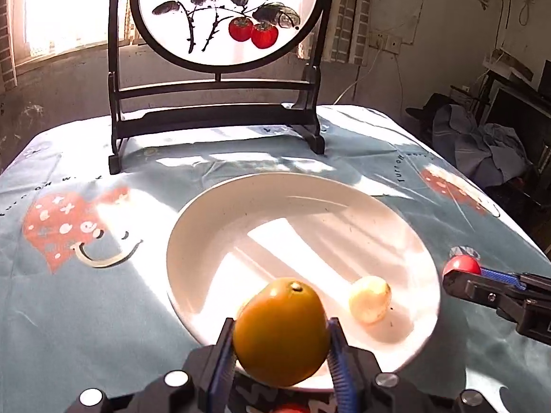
The pale yellow fruit at (x=369, y=300) width?
(a) 8 mm
(b) 22 mm
(c) 36 mm
(d) 13 mm
c
farther from camera: the framed round screen at (x=229, y=7) or the orange fruit at (x=280, y=331)?
(a) the orange fruit
(b) the framed round screen
b
How far away from the viewer does the pale yellow fruit at (x=369, y=300) sit?
(a) 223 mm
(b) 318 mm
a
